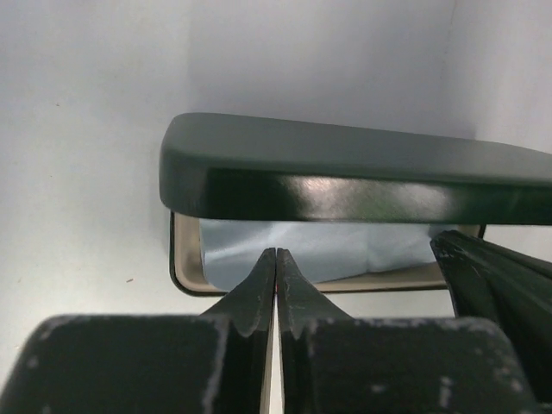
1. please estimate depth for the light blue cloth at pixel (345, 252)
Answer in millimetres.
181 mm
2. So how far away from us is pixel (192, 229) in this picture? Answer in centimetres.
16.0 cm
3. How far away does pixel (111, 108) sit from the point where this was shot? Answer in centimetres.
13.9 cm
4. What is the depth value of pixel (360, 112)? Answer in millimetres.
164 mm
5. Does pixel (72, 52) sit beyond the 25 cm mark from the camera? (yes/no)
no
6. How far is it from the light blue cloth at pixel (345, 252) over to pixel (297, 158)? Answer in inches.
4.3 in
